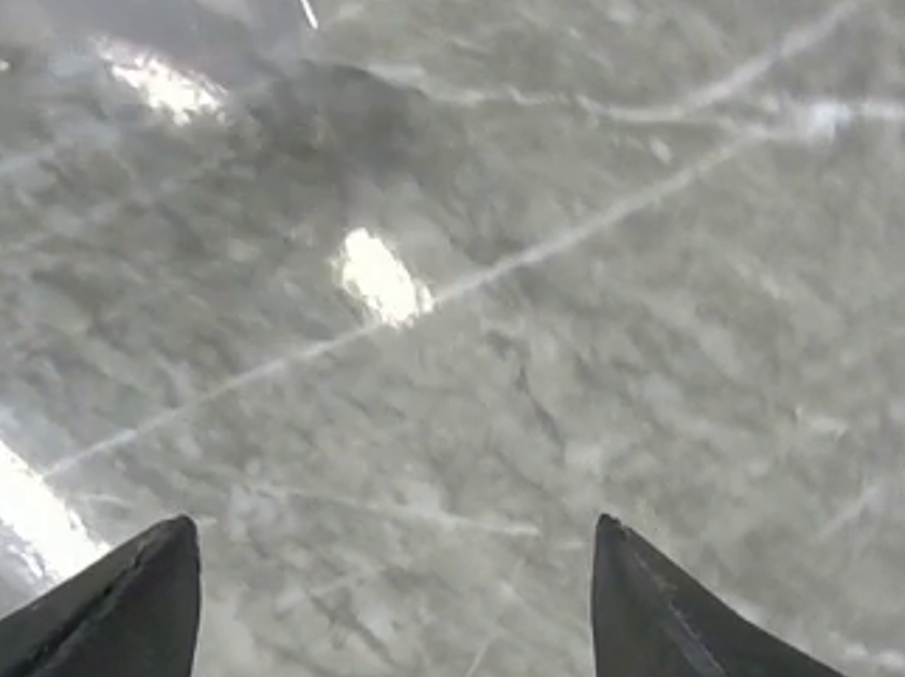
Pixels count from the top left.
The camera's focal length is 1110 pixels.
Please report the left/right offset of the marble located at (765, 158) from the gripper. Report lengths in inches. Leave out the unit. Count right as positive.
4.6

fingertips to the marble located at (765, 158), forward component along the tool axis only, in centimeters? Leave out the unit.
22.2

